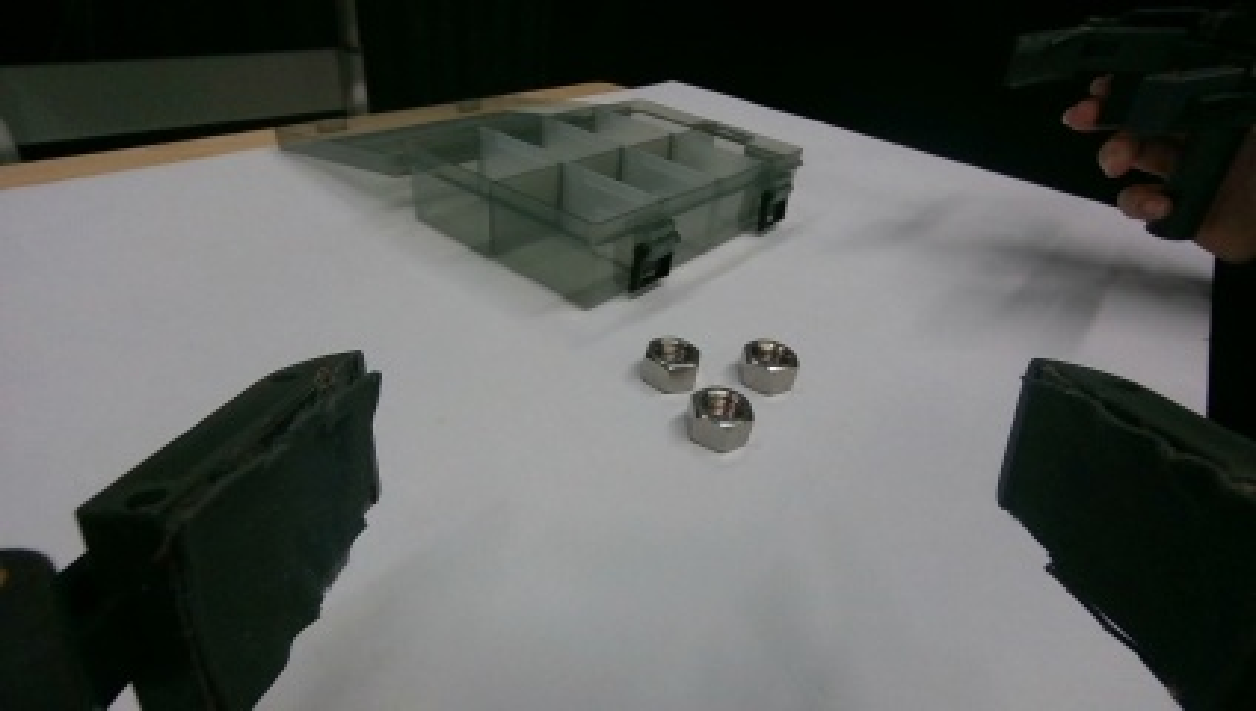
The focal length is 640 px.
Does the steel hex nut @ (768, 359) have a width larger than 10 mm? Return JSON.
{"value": true}
